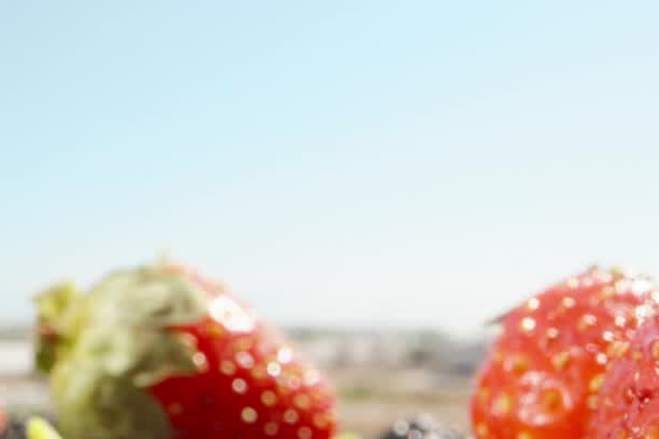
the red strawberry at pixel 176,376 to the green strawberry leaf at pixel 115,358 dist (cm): 0.6
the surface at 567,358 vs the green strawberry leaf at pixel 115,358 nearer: surface at 567,358
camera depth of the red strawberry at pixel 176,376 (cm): 10.3
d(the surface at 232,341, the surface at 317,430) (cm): 1.2
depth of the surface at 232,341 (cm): 10.7
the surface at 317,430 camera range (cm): 11.0
